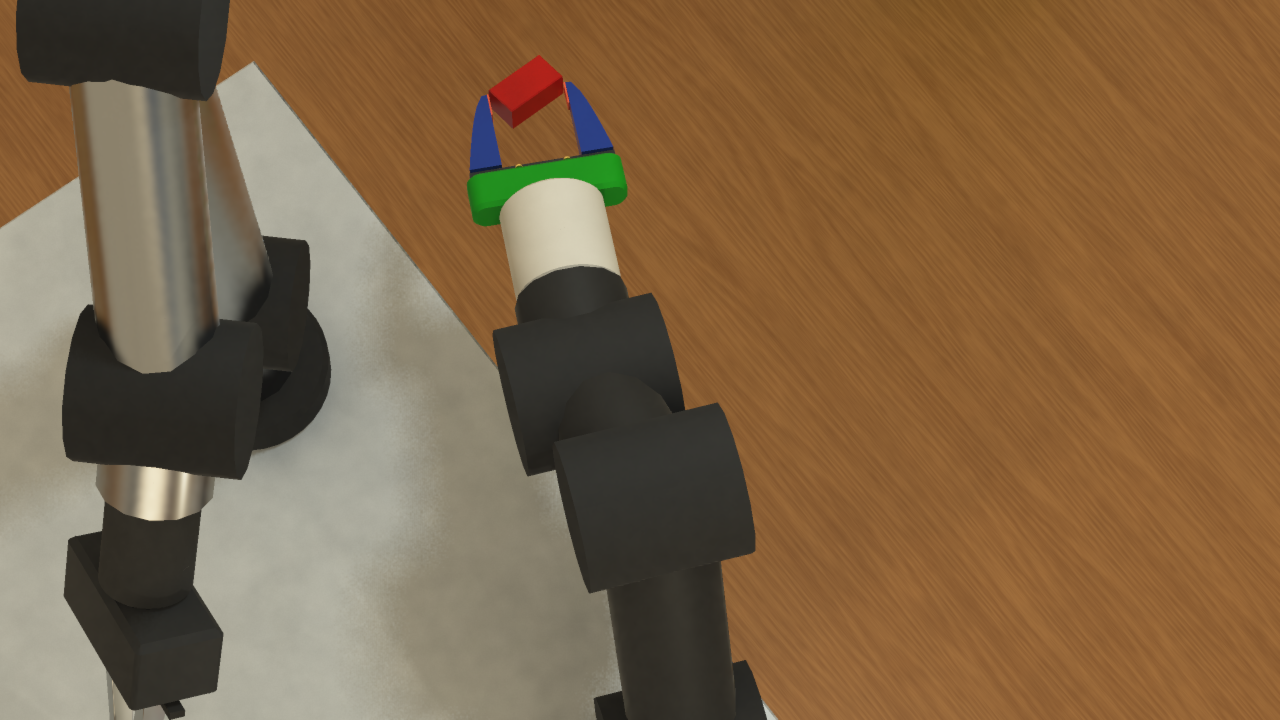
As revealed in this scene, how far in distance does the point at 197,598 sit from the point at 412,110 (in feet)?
4.948

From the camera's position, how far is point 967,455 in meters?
3.346

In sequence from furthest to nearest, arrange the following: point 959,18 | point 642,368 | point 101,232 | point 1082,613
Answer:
point 959,18 → point 1082,613 → point 642,368 → point 101,232

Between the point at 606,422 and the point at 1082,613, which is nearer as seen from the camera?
the point at 606,422

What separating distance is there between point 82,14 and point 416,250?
1.625 m

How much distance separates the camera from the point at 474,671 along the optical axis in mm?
2397

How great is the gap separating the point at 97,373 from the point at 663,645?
17.67 inches

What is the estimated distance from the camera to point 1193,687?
128.38 inches

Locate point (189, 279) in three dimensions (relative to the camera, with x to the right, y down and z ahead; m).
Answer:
(-0.262, -0.047, 1.888)

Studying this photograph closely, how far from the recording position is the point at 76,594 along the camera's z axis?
2.063 metres

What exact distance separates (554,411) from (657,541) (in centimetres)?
12.9

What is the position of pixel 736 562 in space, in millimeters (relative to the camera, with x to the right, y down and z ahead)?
(98, 206, 3302)

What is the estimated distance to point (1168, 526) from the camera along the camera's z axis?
3322 millimetres

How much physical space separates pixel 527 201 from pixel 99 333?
402mm

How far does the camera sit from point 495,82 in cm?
349.2

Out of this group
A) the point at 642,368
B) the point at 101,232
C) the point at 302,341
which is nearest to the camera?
the point at 101,232

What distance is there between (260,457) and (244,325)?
52.9 cm

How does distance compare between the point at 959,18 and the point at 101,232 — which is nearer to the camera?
the point at 101,232

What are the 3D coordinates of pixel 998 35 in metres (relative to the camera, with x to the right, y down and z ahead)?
(0.388, -0.352, 3.520)

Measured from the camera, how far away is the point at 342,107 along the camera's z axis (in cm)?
347.9

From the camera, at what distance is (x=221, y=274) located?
2181 millimetres

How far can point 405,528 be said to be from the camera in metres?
2.436

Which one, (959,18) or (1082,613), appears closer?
(1082,613)
